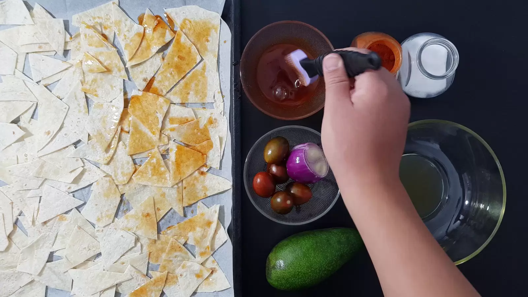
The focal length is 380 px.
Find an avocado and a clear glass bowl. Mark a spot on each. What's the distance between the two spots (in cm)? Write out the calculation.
Avocado: pixel (311, 257), depth: about 44.8 cm
Clear glass bowl: pixel (463, 186), depth: about 46.1 cm
Offset in the image plane: about 20.5 cm
Depth offset = 46.1 - 44.8 = 1.3 cm
Distance = sqrt(offset in the image plane^2 + depth offset^2) = sqrt(20.5^2 + 1.3^2) = 20.5 cm
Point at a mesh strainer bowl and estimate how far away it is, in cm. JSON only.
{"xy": [318, 189], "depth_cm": 48.9}
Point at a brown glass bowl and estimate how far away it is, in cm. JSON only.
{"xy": [279, 37], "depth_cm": 48.9}
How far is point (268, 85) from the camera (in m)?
0.490
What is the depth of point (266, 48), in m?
0.490
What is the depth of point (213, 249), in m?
0.518
